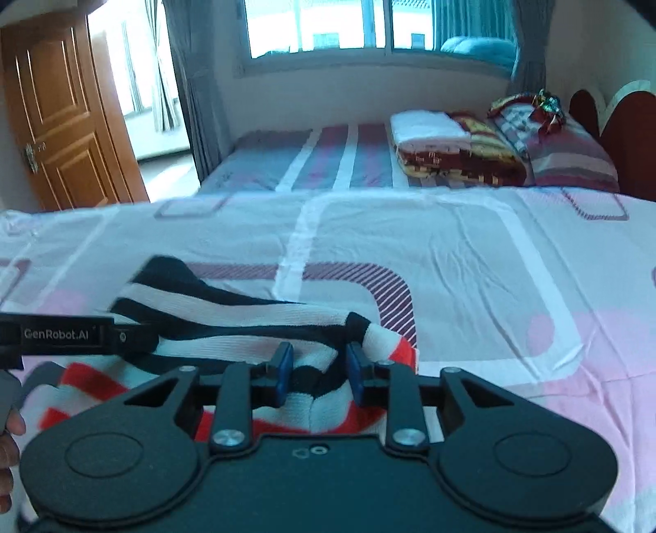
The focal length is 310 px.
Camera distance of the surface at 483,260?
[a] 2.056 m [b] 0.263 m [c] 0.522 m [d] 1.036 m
b
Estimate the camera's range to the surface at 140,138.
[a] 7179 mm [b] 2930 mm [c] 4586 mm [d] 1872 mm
b
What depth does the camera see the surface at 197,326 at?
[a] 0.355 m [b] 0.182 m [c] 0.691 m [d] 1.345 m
b
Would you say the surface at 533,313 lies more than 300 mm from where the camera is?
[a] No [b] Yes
a
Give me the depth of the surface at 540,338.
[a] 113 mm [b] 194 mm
b
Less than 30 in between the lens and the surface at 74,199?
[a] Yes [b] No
b
